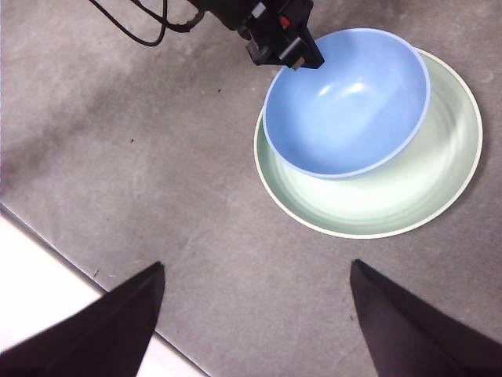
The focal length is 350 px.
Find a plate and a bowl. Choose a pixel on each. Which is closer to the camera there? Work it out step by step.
Plate: at (392, 208), depth ≈ 31.6 cm
Bowl: at (345, 102), depth ≈ 34.9 cm
Compare the depths: 31.6 < 34.9
Answer: plate
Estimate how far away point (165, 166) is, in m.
0.404
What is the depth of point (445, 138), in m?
0.325
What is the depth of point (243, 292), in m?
0.332
